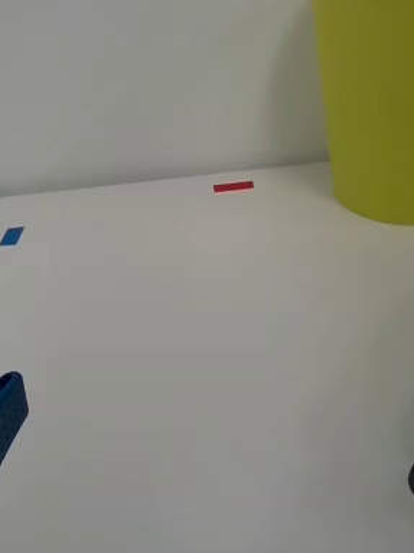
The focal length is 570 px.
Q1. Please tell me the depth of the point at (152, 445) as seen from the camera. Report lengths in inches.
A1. 14.5

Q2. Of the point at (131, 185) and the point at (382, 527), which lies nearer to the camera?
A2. point at (382, 527)

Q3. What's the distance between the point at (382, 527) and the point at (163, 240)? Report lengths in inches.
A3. 13.8

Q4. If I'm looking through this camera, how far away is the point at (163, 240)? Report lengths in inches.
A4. 22.8

